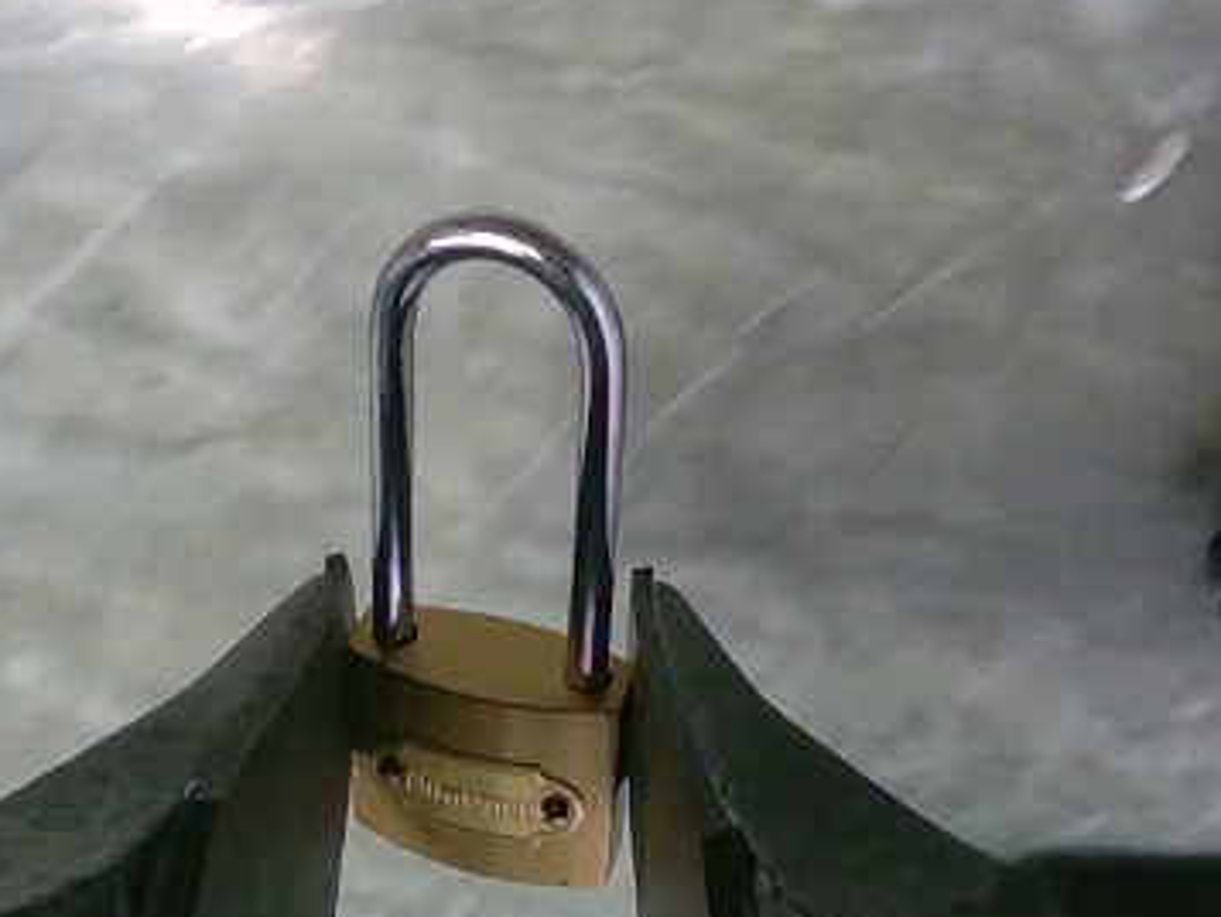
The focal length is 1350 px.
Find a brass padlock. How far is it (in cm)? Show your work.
Position in the image: (487, 720)
Edges: (490, 217), (490, 874)
Size in pixels = 874 - 217 = 657 px
Physical size ≈ 6.6 cm
Depth = focal length × physical size / size in pixels = 1350 × 6.6 / 657 = 13.6 cm
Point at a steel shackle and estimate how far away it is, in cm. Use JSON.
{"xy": [456, 241], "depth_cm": 13.6}
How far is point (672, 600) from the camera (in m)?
0.132
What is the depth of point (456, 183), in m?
0.169
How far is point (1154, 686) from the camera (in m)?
0.187
